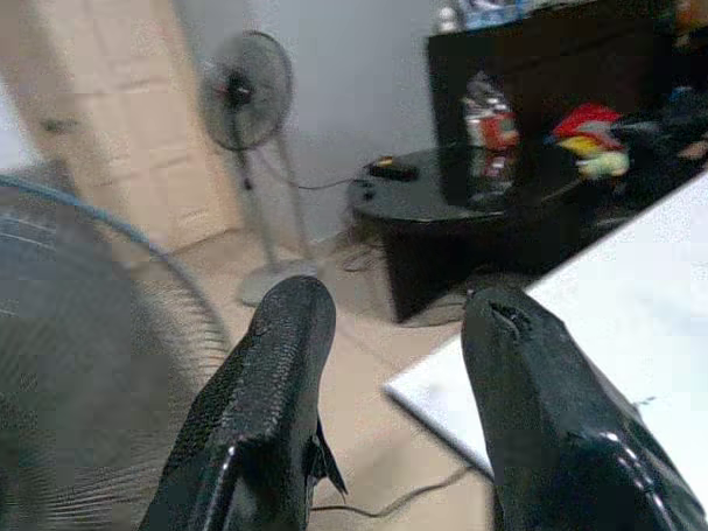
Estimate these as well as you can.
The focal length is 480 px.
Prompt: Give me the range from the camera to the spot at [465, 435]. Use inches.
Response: Approximately 13.2 inches.

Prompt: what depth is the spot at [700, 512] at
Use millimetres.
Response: Looks like 59 millimetres.

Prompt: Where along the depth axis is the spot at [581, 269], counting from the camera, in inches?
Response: Its depth is about 19.6 inches.

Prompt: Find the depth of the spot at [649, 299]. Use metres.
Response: 0.433 metres.

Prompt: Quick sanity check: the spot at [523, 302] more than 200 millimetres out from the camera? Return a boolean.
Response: False

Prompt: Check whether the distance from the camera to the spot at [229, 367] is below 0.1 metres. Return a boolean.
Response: True

